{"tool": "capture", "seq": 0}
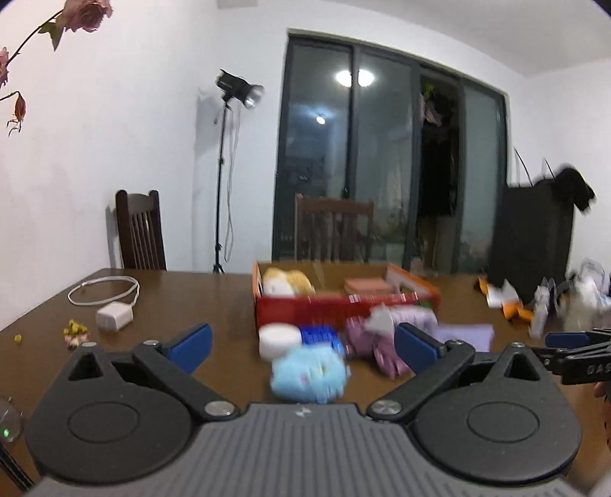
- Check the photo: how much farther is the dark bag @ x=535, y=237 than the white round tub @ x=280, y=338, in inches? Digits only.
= 7.5
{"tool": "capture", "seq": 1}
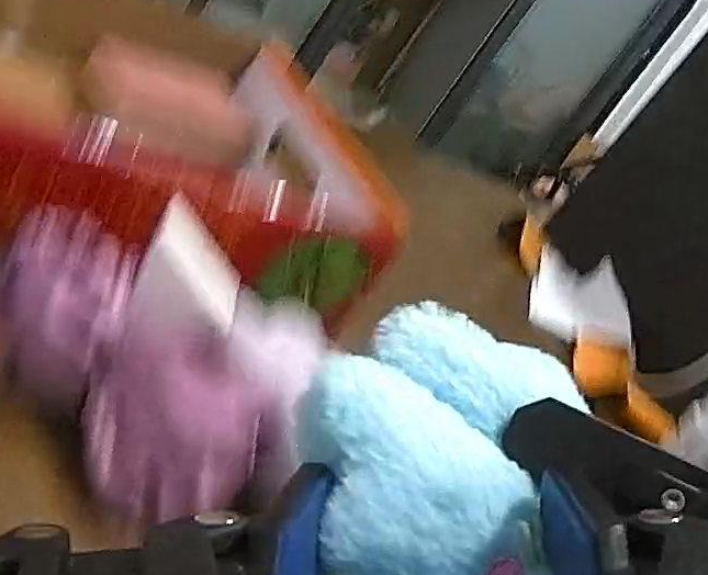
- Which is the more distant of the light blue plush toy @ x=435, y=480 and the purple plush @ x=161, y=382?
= purple plush
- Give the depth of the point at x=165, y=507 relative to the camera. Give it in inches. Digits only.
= 9.9
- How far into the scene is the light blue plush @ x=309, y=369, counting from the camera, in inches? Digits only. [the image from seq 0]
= 11.8
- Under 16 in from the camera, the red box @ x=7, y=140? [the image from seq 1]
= yes
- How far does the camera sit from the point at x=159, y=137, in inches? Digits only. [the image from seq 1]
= 18.6
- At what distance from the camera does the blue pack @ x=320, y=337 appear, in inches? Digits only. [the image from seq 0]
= 15.7
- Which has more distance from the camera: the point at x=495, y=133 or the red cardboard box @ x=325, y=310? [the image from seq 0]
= point at x=495, y=133
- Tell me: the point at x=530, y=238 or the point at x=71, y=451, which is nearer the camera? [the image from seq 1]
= point at x=71, y=451
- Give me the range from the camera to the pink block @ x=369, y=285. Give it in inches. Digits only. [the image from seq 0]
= 25.1
